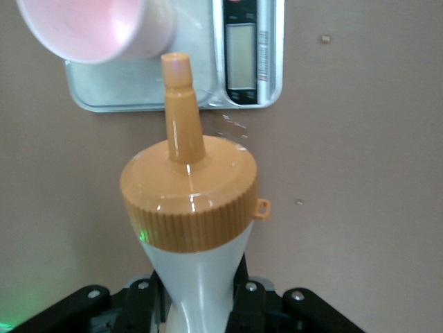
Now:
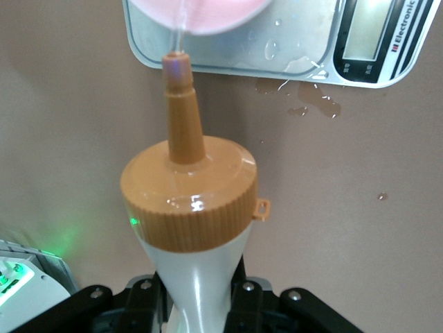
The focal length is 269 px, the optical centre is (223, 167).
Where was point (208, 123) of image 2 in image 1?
hidden
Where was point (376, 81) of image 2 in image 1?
[257, 102]
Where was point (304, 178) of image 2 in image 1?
hidden
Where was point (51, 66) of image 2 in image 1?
[13, 125]
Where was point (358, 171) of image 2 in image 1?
[272, 180]
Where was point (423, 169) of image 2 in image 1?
[320, 170]
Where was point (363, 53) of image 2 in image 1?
[244, 84]
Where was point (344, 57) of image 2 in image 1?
[230, 88]
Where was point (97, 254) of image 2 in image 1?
hidden
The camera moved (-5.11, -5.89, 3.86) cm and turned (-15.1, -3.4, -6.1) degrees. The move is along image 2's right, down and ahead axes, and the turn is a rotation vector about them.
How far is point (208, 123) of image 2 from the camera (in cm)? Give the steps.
Match in image 1: hidden, so can't triangulate
Estimated depth ~ 26.0 cm
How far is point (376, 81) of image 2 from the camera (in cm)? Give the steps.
Match in image 1: (257, 102)
Lens distortion: small
With the camera's turn undone = (257, 102) rotated by (15.1, 3.4, 6.1) degrees = (290, 24)
Shift in x = 290 - 376 = -86 px
Pixels from centre = 290 - 223 = 67 px
Depth = (focal length * move right - pixels from centre * move ahead) / shift = (269 * (-5.11) - 67 * 3.86) / (-86) = (-1374.59 - 258.62) / (-86) = -1633.21 / (-86) = 19.0 cm
